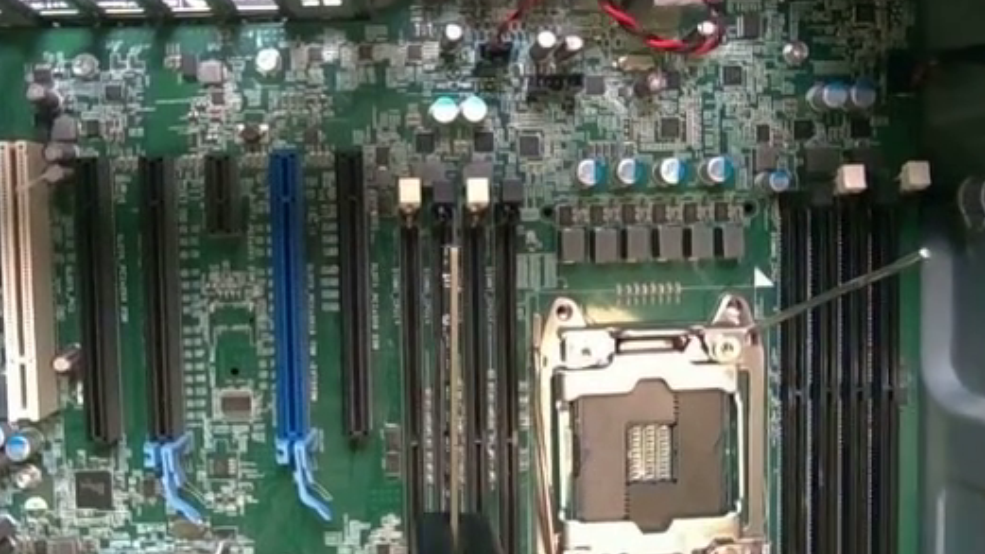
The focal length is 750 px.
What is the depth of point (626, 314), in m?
0.244
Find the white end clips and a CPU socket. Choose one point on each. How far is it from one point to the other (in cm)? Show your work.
White end clips: pixel (411, 191), depth ≈ 22.3 cm
CPU socket: pixel (647, 437), depth ≈ 24.4 cm
Gap in the image plane ≈ 11.1 cm
Depth gap = 24.4 − 22.3 = 2.1 cm
Distance = √(gap in the image plane² + depth gap²) = √(11.1² + 2.1²) = 11.3 cm
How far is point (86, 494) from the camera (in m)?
0.242
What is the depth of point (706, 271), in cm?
24.4
